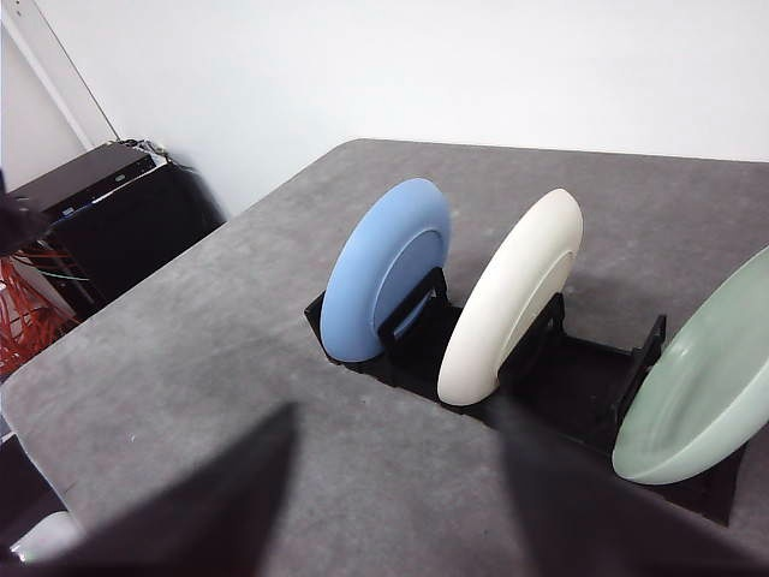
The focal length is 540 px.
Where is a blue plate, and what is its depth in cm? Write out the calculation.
Location: (399, 241)
Edges: (325, 349), (438, 190)
Size in the image = √((438 − 325)² + (349 − 190)²) = 195 px
Physical size ≈ 18.4 cm
Depth = focal length × physical size ÷ size in the image = 540 × 18.4 ÷ 195 = 51.0 cm
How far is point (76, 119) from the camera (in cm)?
208.5
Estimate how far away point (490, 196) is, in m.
0.795
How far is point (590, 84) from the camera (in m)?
0.749
